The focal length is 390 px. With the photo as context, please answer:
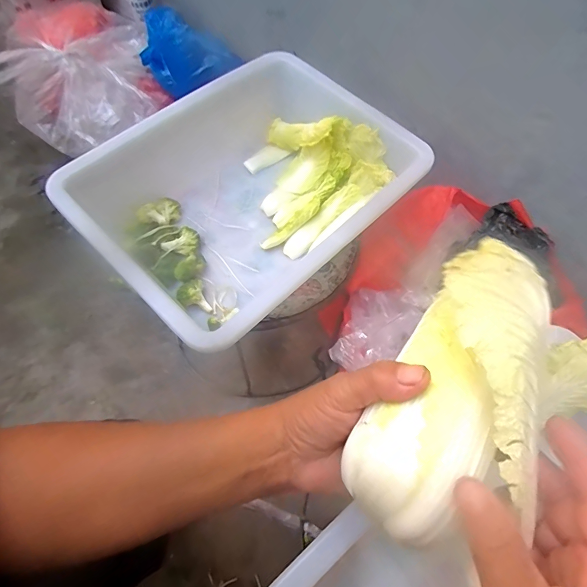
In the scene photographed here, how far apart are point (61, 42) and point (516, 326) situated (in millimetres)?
1279

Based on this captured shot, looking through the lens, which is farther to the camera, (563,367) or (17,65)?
(17,65)

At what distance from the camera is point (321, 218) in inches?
21.92

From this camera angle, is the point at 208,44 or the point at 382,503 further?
the point at 208,44

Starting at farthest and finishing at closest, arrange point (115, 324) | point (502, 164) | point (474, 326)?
1. point (115, 324)
2. point (502, 164)
3. point (474, 326)

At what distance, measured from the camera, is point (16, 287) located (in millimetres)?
871

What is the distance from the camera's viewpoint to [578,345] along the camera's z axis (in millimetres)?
360

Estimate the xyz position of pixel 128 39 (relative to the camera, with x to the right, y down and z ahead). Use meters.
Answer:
(-0.449, -0.693, 1.055)

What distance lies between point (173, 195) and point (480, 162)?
0.474m

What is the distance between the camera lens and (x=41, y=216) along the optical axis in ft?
3.175

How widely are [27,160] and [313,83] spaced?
2.916 ft

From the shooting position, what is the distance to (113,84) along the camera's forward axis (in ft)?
3.196

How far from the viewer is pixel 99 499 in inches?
9.77

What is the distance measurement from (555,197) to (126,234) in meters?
0.583

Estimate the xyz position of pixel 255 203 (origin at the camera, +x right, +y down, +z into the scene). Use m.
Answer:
(-0.058, -0.139, 0.596)

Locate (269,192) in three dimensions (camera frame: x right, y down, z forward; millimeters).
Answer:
(-38, -160, 610)

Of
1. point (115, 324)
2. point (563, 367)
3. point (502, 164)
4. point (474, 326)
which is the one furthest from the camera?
point (115, 324)

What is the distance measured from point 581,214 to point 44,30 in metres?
1.275

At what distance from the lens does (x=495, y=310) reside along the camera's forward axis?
0.613 feet

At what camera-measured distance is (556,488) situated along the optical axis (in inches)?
8.05

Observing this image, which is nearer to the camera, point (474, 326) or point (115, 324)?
point (474, 326)

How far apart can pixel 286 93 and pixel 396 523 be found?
0.611m

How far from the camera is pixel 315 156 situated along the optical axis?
594mm
